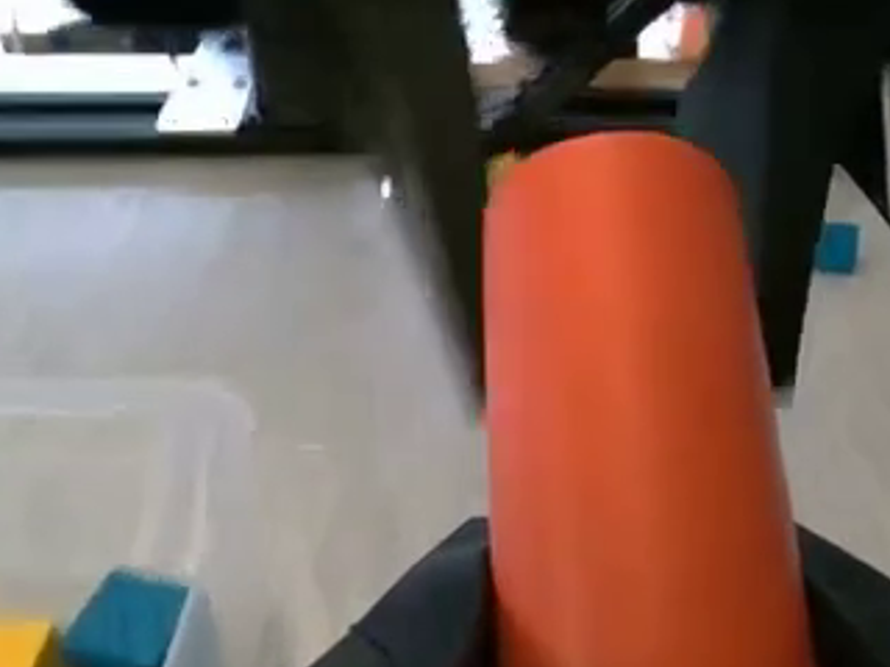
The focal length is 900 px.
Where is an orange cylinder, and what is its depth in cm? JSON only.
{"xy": [641, 440], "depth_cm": 8.2}
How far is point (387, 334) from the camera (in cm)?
42.9
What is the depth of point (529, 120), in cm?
57.0
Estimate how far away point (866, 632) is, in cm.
7.4
